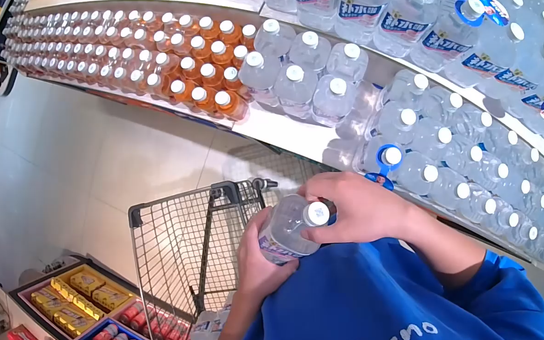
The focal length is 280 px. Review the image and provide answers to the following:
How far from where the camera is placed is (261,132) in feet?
2.397

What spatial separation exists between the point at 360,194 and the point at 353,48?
1.011ft

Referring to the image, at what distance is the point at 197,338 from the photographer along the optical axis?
0.900 meters

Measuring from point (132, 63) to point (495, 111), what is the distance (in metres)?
0.913

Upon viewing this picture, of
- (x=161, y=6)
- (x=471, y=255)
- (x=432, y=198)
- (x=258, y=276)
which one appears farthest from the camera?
(x=161, y=6)

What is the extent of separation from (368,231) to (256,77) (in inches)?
15.15

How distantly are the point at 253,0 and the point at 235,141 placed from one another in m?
0.991

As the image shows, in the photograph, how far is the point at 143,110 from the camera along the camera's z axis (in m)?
1.611

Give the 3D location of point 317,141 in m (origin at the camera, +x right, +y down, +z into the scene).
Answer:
(0.114, -0.074, 0.715)

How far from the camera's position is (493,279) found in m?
0.262

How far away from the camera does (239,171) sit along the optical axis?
60.91 inches

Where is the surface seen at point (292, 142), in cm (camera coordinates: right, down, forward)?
(5.1, -7.1, 72.1)

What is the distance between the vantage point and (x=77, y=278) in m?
1.363

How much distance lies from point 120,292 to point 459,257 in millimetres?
1771

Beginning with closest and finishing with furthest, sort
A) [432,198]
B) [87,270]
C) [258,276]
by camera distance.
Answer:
[258,276] → [432,198] → [87,270]

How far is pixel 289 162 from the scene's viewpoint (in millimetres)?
1501

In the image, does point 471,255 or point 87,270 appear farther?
point 87,270

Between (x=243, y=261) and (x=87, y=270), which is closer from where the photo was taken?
(x=243, y=261)

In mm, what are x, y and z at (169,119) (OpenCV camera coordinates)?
(-591, -306, 1567)

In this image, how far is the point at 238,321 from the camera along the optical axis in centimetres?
43.1

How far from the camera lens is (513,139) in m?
0.432

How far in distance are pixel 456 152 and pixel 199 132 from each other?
4.253ft

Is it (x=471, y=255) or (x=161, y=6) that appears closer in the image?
(x=471, y=255)
